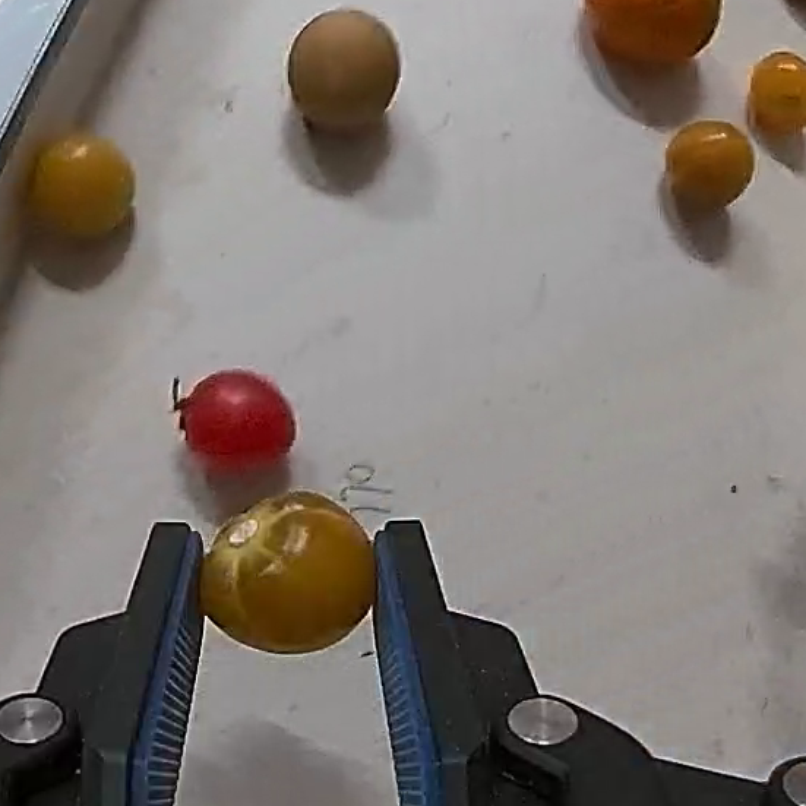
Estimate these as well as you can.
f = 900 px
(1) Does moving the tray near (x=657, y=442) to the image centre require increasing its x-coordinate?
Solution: no
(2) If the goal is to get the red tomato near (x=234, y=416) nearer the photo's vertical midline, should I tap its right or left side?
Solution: left
